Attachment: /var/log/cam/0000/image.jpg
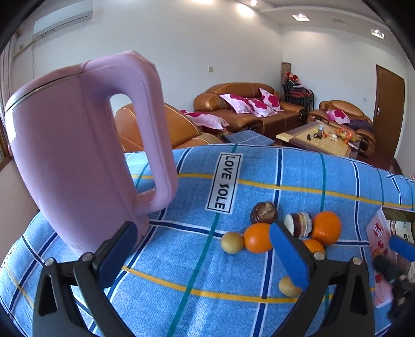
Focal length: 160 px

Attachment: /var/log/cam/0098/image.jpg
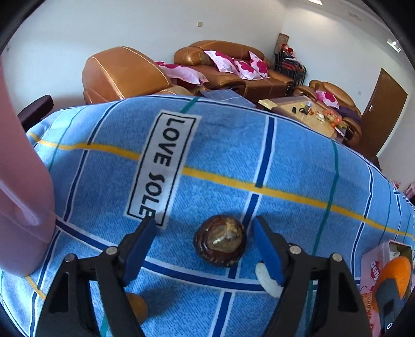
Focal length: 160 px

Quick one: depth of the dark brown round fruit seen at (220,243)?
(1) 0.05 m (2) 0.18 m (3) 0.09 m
(3)
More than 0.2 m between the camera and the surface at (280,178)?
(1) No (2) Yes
(1)
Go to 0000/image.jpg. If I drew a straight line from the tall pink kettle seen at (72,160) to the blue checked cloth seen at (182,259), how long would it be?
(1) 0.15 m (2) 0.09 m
(1)
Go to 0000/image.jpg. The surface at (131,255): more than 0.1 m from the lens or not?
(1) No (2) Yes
(2)
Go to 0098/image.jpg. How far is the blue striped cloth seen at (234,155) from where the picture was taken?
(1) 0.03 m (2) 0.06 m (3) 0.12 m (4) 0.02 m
(3)
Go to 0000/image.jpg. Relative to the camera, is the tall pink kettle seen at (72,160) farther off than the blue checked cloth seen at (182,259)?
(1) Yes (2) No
(2)
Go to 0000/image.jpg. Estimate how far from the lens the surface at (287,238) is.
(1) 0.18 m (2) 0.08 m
(2)
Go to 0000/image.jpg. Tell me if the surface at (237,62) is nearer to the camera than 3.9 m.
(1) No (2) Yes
(2)
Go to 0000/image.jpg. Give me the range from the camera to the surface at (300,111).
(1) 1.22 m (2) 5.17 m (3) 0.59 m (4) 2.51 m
(4)
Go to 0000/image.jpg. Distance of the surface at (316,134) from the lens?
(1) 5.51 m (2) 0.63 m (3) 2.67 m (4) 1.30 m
(4)
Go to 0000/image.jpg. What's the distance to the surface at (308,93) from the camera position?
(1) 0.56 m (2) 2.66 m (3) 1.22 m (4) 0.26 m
(2)
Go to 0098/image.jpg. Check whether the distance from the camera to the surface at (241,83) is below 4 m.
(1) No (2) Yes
(2)
